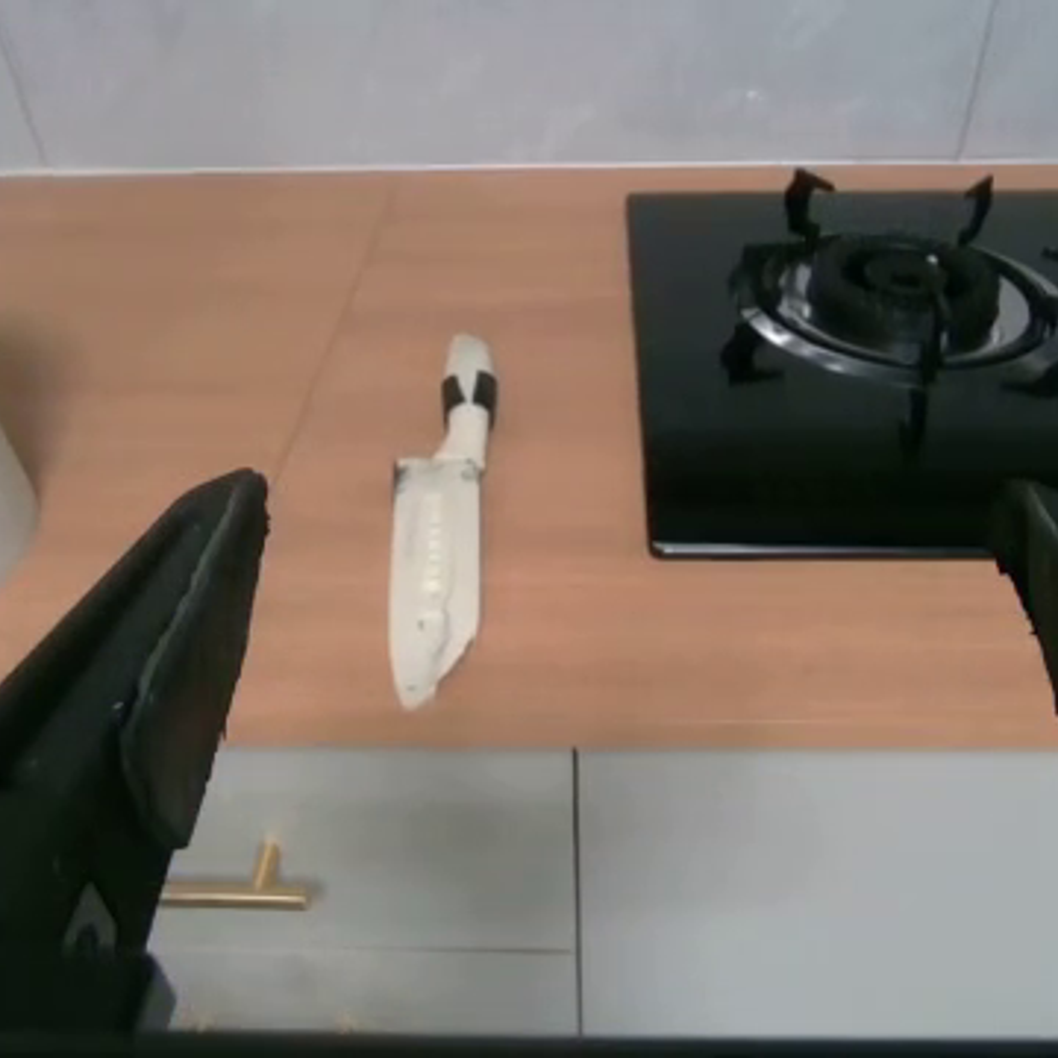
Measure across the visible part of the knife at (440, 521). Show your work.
Real size ≈ 4.0 cm
Endpoints: (391, 518), (479, 524)
Apparent size = √((479 - 391)² + (524 - 518)²) = 88 px
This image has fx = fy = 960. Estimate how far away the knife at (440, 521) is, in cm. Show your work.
Distance from the camera = focal length · real size / apparent size = 960 · 4.0 / 88 = 43.6 cm
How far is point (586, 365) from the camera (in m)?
0.543
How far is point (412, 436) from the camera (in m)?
0.498
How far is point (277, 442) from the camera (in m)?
0.498
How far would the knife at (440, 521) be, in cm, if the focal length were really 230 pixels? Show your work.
Distance from the camera = focal length · real size / apparent size = 230 · 4.0 / 88 = 10.5 cm
